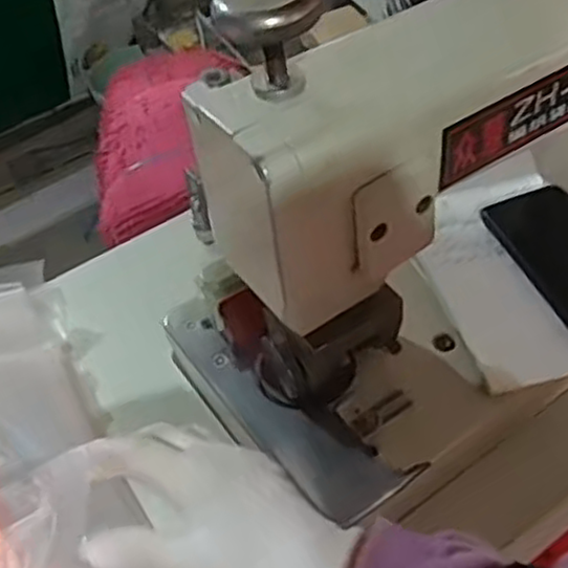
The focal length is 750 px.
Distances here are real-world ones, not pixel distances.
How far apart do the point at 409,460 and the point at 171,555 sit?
20.5cm

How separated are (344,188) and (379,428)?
0.203 m

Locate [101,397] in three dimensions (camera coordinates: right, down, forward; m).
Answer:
(-0.151, 0.094, 0.629)

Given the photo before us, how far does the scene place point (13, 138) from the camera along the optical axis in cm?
175.9

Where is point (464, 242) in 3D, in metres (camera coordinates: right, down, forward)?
(0.152, -0.035, 0.621)

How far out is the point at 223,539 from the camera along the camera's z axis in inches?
13.93

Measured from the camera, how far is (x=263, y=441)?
0.526m

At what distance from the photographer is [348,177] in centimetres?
38.2

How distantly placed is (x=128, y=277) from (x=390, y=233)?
0.357 metres

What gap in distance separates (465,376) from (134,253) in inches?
13.04

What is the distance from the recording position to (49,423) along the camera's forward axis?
564mm

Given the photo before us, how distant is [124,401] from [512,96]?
394mm

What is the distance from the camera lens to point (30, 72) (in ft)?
5.538

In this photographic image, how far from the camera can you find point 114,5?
1685 mm

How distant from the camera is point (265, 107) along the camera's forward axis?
37.4 cm

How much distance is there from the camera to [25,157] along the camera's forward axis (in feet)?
5.873

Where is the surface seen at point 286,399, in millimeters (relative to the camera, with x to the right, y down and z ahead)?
(3, 84, 544)
